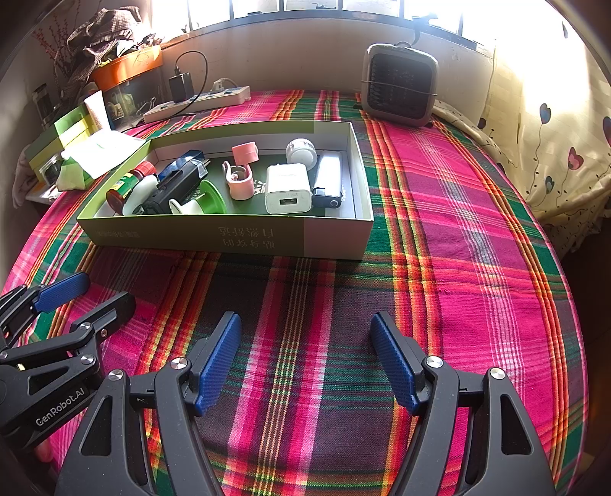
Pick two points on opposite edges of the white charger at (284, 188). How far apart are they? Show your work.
Real size ~ 3.1 cm
Opposite edges: (265, 190), (309, 187)
Apparent size = sqrt((309 - 265)**2 + (190 - 187)**2) = 44 px
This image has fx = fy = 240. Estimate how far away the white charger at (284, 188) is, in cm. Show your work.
Depth = focal length * real size / apparent size = 240 * 3.1 / 44 = 16.9 cm
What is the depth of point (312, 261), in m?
0.15
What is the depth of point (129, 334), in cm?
11.4
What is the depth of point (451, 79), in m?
0.34
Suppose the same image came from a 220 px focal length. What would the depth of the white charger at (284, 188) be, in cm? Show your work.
Depth = focal length * real size / apparent size = 220 * 3.1 / 44 = 15.5 cm
